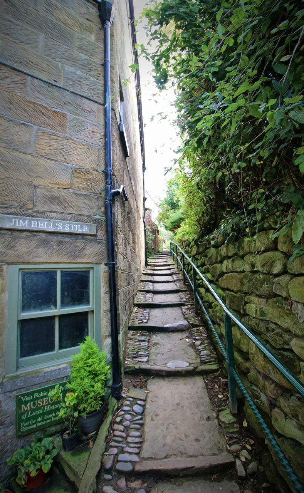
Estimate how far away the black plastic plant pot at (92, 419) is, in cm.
165.3
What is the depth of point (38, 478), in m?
1.43
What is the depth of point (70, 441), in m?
1.56
